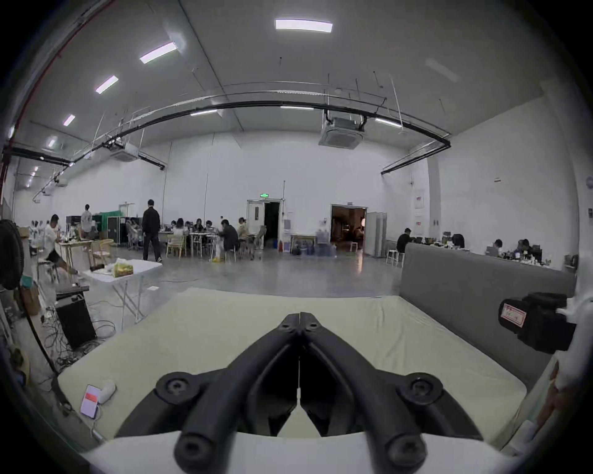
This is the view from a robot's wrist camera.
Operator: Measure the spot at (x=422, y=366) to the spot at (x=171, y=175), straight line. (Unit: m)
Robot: 9.677 m
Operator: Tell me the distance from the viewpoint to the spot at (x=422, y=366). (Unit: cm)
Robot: 53.0 cm
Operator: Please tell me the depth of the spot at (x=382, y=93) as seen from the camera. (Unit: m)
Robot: 3.640 m
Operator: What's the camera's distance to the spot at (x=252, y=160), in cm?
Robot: 691.1 cm
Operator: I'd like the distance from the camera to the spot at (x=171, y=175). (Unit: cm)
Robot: 670.2 cm
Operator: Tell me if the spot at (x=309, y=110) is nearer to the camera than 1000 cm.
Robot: yes
